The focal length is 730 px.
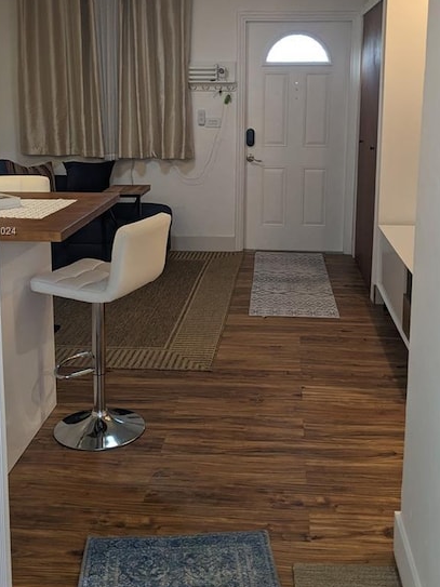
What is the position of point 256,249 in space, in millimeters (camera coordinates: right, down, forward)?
(337, -409, 6637)

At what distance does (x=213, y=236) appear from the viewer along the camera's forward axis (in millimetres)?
6585

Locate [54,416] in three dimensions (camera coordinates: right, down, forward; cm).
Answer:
(-74, 55, 333)

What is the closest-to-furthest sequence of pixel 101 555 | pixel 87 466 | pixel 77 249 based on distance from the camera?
1. pixel 101 555
2. pixel 87 466
3. pixel 77 249

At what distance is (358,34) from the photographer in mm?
6003

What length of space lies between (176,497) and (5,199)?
4.47ft

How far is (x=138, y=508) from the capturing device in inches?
103

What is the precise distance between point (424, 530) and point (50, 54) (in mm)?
5245

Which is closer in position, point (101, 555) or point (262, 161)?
point (101, 555)

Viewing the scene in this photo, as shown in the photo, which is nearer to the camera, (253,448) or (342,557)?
(342,557)

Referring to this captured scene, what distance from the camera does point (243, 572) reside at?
226 cm

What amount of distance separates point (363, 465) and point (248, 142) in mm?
4020

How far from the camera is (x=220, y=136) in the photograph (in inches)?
250

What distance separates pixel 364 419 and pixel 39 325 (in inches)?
58.4

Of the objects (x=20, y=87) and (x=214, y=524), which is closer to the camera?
(x=214, y=524)

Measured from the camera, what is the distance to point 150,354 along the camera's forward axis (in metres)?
4.06

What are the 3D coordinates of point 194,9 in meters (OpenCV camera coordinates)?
(-0.22, -2.45, 6.08)

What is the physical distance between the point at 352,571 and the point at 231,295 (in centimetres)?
306

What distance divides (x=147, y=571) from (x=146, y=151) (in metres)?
4.53

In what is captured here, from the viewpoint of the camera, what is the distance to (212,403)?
345cm

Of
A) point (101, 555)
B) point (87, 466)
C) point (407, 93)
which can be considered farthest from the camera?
point (407, 93)

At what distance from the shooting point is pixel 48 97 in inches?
243

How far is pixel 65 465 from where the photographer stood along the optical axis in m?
2.89
